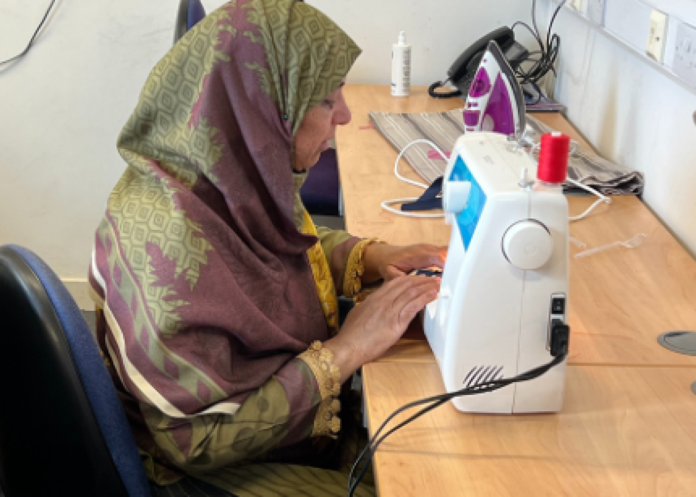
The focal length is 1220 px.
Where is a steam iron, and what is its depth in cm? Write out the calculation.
Location: (495, 97)
Edge pixels: (493, 41), (496, 132)
Size in pixels = sqrt((496 - 493)**2 + (132 - 41)**2) = 91 px
Real size ~ 17.0 cm
Depth = focal length * real size / size in pixels = 1220 * 17.0 / 91 = 227.9 cm
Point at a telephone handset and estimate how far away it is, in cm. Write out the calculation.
Location: (474, 61)
Edge pixels: (429, 94), (514, 37)
Size in pixels = sqrt((514 - 429)**2 + (94 - 37)**2) = 102 px
Real size ~ 22.1 cm
Depth = focal length * real size / size in pixels = 1220 * 22.1 / 102 = 264.3 cm
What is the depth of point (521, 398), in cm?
159.4
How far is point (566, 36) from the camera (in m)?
2.640
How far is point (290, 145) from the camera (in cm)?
177.9
